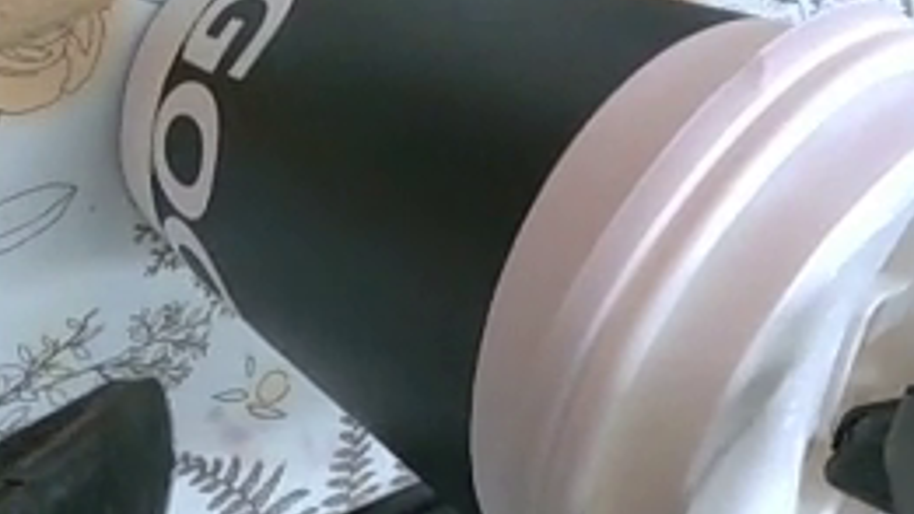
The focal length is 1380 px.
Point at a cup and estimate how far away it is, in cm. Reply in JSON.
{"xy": [590, 243], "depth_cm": 14.3}
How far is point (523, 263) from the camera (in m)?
0.148
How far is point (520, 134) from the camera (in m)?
0.156
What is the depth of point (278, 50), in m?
0.189
